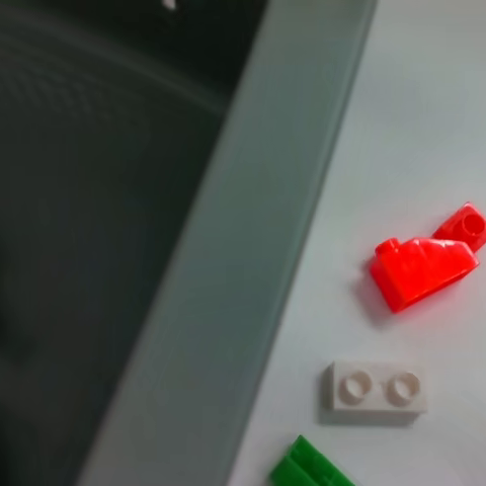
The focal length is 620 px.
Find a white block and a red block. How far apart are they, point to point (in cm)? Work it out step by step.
White block: pixel (365, 385), depth ≈ 20.1 cm
Red block: pixel (469, 227), depth ≈ 22.7 cm
Gap in the image plane ≈ 6.6 cm
Depth gap = 22.7 - 20.1 = 2.6 cm
Straight-line distance = √(gap in the image plane² + depth gap²) = √(6.6² + 2.6²) = 7.1 cm
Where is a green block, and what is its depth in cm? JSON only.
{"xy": [304, 466], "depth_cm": 19.2}
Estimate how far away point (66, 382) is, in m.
0.196
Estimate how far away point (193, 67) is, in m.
0.230
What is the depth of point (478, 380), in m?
0.217
